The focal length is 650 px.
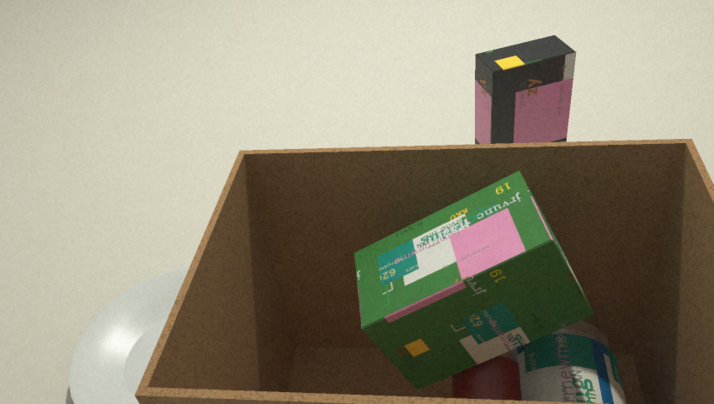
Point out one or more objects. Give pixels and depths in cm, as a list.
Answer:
- box (466, 284): 37.0 cm
- jar (570, 368): 44.7 cm

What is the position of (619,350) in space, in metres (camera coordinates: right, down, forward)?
(0.221, 0.125, 0.548)

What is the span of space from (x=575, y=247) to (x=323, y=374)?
24.0cm

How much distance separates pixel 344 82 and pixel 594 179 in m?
0.580

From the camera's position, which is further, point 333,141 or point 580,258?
point 333,141

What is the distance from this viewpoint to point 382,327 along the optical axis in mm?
387

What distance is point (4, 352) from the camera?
0.634 meters

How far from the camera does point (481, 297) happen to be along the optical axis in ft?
1.238

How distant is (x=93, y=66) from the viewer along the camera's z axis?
1.104 m

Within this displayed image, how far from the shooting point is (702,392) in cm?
38.8

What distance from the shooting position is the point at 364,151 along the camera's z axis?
445mm

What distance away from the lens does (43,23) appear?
1279 mm

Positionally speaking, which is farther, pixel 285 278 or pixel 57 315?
pixel 57 315

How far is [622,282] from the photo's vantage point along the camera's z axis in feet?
1.628

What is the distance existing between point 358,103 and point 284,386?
0.474 meters

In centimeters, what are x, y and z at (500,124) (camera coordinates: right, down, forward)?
(14.1, -7.7, 64.2)

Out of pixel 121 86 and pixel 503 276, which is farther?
pixel 121 86

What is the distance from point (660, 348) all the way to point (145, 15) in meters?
1.105
